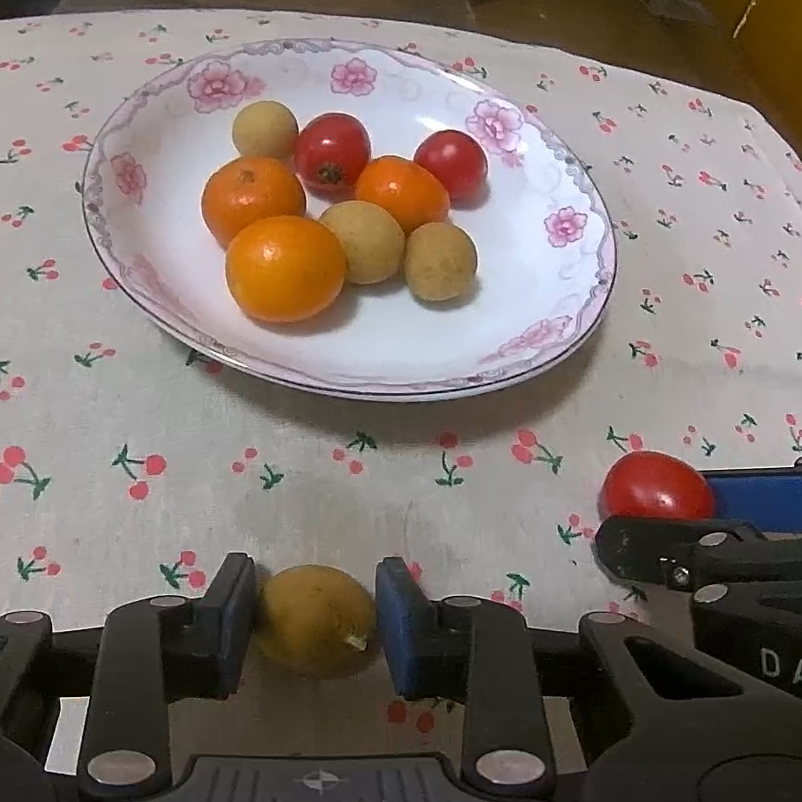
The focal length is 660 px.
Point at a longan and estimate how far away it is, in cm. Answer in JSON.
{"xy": [311, 620], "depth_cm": 14.3}
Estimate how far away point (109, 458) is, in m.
0.19
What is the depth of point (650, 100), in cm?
32.8
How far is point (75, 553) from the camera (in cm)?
17.1
